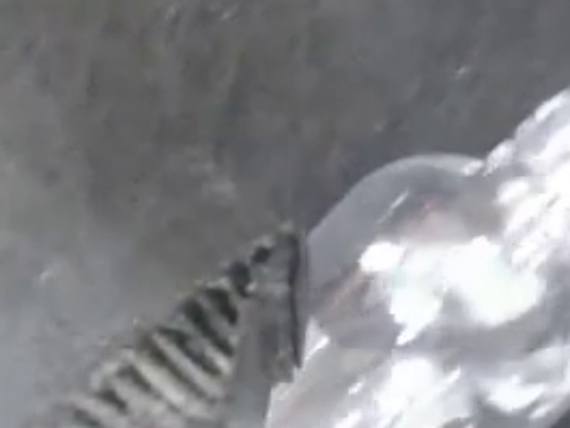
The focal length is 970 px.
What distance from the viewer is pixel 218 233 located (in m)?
0.17

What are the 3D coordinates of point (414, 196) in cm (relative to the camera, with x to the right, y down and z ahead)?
(1.9, -0.2, 14.5)

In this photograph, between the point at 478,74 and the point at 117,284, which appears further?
the point at 117,284

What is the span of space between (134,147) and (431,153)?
0.162 feet

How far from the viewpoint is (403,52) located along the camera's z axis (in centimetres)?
14.3

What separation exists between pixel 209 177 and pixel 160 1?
3.0 centimetres

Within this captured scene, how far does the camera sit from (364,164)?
0.15 metres

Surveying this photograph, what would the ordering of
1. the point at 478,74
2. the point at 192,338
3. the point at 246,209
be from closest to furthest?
the point at 192,338 < the point at 478,74 < the point at 246,209

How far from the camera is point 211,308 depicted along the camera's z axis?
0.378 feet

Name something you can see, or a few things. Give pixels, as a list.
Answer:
- clear bottle (452, 334)

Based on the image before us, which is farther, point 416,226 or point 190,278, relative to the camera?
point 190,278

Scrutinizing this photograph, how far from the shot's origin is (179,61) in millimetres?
153

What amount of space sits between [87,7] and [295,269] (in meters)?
0.06

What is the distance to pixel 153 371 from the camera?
106 millimetres

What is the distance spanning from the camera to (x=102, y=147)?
16.4 cm

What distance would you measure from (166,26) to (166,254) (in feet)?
0.14

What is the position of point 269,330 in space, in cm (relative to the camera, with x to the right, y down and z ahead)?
(-0.2, 1.4, 12.0)

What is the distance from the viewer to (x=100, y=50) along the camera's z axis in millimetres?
156
